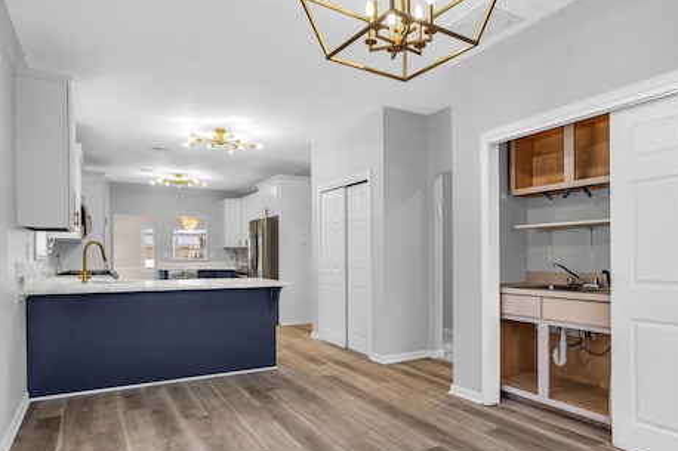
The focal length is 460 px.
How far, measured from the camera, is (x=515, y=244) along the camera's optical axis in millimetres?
3998

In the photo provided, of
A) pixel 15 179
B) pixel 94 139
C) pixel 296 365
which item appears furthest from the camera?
pixel 94 139

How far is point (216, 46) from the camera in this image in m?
3.61

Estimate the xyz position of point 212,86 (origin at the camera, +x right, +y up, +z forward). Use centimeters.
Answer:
(-117, 128, 441)

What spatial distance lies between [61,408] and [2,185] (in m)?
1.77

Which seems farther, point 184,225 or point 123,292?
point 184,225

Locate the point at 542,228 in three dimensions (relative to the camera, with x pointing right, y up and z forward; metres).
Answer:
(1.74, -0.03, 3.90)

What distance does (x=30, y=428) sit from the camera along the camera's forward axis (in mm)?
3080

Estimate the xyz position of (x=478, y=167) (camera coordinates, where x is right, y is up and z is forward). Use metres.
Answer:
(1.08, 0.44, 3.56)

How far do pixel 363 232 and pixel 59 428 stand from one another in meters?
3.31

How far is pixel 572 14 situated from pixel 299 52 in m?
1.93

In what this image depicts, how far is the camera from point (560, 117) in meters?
3.00

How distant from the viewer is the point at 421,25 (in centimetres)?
199

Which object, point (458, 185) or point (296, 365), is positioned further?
point (296, 365)

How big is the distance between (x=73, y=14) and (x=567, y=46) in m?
3.21

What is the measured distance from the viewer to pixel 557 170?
152 inches

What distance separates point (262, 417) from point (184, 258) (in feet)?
24.6

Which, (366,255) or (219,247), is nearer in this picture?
(366,255)

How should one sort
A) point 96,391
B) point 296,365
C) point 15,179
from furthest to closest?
point 296,365, point 96,391, point 15,179

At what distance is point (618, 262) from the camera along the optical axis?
270cm

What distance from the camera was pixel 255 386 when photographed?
4.01m

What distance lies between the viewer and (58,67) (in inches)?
158

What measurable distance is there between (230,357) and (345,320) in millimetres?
1598
